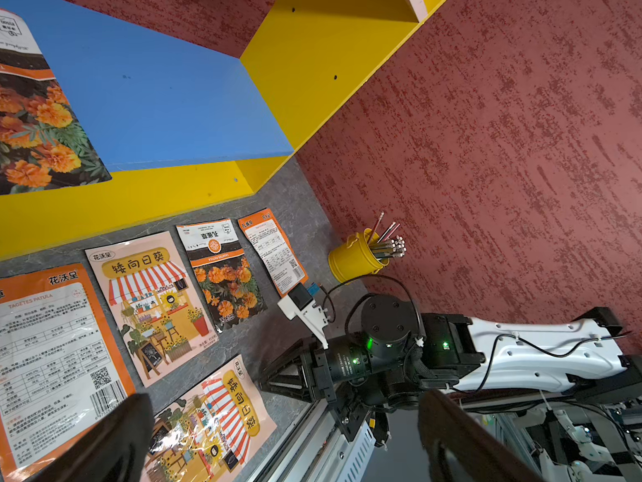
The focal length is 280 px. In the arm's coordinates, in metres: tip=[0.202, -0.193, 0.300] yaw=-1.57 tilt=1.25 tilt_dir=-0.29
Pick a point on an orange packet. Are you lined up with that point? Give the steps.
Orange packet: at (32, 319)
Spot straight below the gripper: (88, 455)
Gap right in the picture ≈ -0.092 m
Gap up in the picture ≈ 0.102 m
Picture right, in the arm's axes = (cos(yaw), sin(yaw)) = (cos(-1.57), sin(-1.57)) = (0.001, -1.000)
Picture up, in the arm's axes = (-sin(yaw), cos(yaw)) = (1.000, 0.001)
Move = gap right × picture right + gap up × picture up = -0.092 × (0.001, -1.000) + 0.102 × (1.000, 0.001) = (0.102, 0.092) m
Goal = tip + move = (0.202, -0.193) + (0.102, 0.092) = (0.304, -0.101) m
Length of the move = √(0.102² + 0.092²) = 0.137 m
Lined up (within 0.02 m)? 0.137 ≥ 0.02, so no
